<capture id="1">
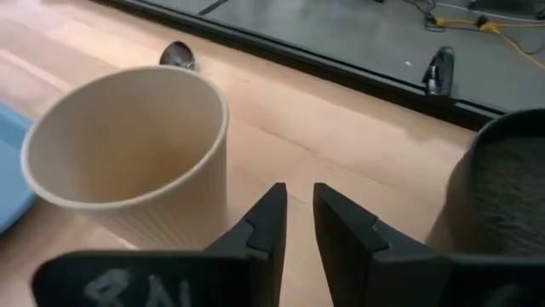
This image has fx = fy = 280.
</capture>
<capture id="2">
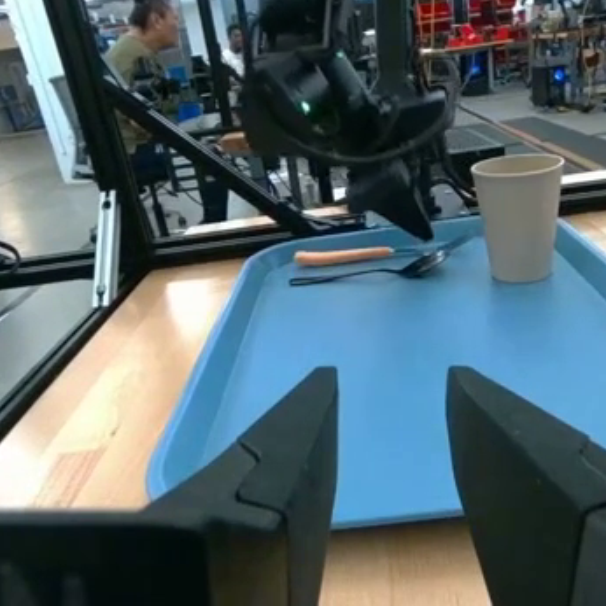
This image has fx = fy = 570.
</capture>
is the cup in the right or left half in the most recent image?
right
